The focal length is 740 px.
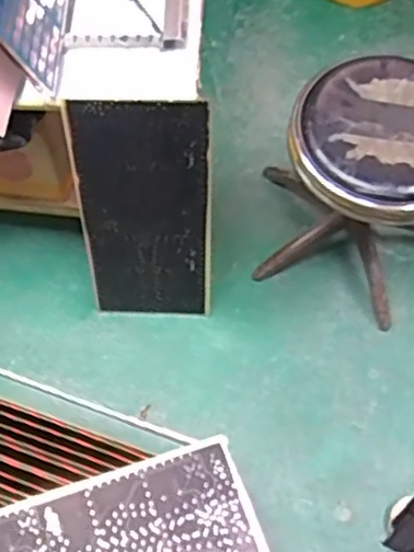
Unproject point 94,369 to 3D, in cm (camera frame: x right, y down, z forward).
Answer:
(-21.9, 18.2, 142.3)

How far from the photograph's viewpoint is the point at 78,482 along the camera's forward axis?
111.3 centimetres

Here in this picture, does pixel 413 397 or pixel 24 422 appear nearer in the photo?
pixel 24 422

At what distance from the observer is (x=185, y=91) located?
1095 millimetres

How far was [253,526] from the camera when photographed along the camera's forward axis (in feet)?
3.526

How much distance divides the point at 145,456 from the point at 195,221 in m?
0.405

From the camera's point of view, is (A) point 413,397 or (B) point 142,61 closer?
(B) point 142,61

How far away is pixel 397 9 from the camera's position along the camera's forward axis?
6.016 feet

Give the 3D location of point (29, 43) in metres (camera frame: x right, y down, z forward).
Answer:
(-0.257, -0.335, 1.048)

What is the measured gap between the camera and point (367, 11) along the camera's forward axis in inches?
71.89

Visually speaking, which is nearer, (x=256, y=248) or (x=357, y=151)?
(x=357, y=151)

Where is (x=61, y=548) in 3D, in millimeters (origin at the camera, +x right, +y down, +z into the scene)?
(-212, 397, 1064)

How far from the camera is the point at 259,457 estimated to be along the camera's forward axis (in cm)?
134.5

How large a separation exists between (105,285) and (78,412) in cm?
31.3

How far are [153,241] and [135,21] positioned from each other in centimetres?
37.2

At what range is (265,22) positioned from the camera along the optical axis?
180.4 centimetres

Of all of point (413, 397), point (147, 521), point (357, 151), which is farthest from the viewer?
point (413, 397)

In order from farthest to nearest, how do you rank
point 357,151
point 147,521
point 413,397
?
1. point 413,397
2. point 357,151
3. point 147,521

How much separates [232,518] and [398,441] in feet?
1.397

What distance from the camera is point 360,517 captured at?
131.6 cm

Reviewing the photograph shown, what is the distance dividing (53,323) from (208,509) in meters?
0.549

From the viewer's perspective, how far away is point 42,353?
4.727 feet

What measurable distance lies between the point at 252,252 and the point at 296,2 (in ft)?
2.237
